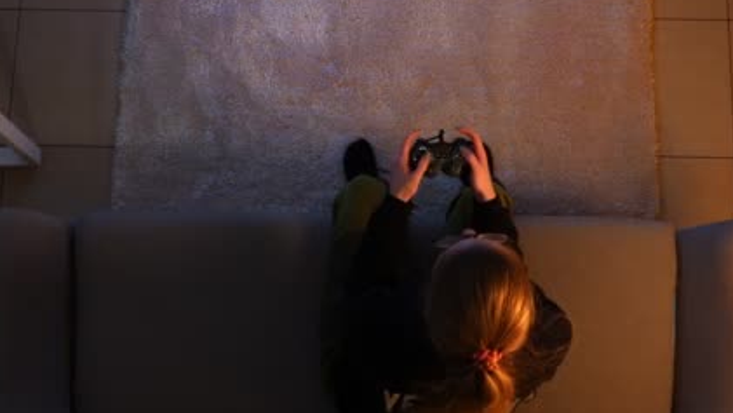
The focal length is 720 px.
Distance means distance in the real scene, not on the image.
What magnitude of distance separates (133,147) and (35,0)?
60cm

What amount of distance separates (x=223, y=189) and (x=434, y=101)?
2.27 feet

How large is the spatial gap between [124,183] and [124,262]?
59 cm

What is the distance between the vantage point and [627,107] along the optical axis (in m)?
2.20

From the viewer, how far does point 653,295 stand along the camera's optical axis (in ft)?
5.44

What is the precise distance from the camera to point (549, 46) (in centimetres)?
222

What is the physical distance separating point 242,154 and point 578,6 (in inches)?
44.7

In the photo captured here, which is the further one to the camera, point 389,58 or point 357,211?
point 389,58

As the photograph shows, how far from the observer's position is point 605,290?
5.45ft

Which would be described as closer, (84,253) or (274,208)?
(84,253)

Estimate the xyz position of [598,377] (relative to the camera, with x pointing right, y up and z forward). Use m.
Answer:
(0.53, -0.39, 1.63)

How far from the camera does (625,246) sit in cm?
168

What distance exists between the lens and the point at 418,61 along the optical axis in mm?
2212

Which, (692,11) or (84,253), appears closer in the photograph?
(84,253)

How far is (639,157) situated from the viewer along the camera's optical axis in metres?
2.17

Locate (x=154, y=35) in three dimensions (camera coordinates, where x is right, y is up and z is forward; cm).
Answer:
(-66, 53, 225)

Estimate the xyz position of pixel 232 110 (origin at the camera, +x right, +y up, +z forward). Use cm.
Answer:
(-41, 29, 220)

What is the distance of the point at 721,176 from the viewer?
2.20m

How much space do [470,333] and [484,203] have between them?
60 centimetres

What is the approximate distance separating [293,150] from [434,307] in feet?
3.60

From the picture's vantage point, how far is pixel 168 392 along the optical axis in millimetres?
1618
